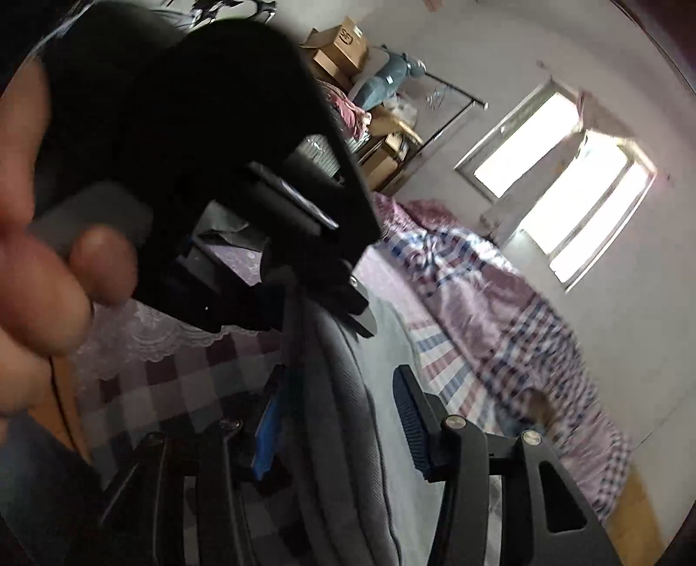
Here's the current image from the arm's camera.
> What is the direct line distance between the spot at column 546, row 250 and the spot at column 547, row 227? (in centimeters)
It comes to 13.6 cm.
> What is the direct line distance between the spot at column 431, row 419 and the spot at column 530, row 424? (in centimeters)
It comes to 79.8 cm.
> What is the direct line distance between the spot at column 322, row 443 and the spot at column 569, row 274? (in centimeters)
It comes to 161.5 cm.
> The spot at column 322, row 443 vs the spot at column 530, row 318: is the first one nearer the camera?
yes
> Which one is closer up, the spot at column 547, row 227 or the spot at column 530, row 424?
That's the spot at column 530, row 424.
